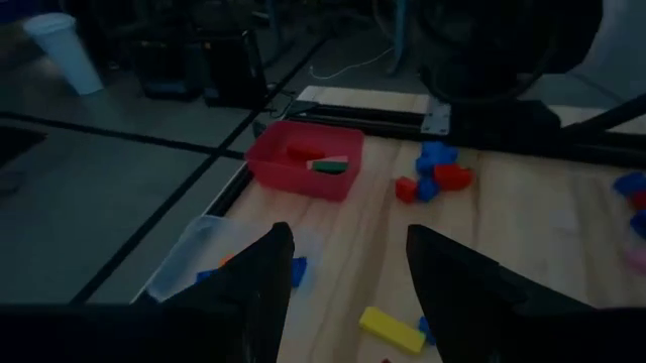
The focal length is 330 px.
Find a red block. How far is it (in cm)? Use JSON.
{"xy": [454, 177], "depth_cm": 52.3}
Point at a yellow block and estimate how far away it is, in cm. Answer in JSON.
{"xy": [378, 323], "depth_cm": 37.8}
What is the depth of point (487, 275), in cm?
7.0
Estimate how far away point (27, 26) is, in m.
2.594
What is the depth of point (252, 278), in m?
0.067
